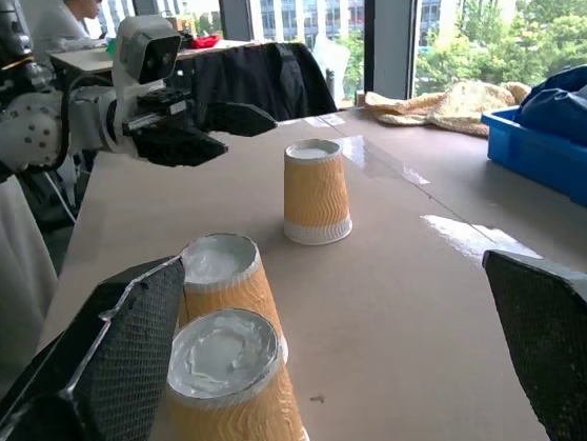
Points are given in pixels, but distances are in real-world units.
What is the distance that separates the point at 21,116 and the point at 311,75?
977 millimetres

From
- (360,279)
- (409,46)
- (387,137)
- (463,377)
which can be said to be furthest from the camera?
(409,46)

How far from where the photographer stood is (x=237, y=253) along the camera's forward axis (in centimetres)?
26.4

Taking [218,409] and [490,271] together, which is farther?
[218,409]

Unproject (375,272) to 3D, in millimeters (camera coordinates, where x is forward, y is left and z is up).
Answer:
(361, -71, -45)

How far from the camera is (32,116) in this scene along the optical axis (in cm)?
36.1

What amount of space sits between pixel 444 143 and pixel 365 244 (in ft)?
0.974

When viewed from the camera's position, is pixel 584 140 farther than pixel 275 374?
Yes

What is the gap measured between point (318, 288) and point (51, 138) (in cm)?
27.1

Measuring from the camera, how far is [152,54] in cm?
33.2

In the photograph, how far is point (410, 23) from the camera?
1.295 meters

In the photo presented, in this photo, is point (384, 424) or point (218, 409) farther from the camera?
point (384, 424)

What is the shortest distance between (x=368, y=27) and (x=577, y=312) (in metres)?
1.398

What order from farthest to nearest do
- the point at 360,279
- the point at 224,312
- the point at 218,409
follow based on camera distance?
the point at 360,279
the point at 224,312
the point at 218,409

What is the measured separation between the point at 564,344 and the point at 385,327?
9.46 inches

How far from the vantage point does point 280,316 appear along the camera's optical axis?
326 mm

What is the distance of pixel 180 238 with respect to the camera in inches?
17.47

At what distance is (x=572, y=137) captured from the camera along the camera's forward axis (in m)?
0.423

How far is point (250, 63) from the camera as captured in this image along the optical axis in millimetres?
1202

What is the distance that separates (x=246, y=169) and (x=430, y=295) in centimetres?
34.4

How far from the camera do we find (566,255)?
1.166 feet

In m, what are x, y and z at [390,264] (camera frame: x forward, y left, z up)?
(0.368, -0.086, -0.039)

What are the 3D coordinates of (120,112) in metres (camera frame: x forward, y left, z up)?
(0.353, 0.148, 0.093)
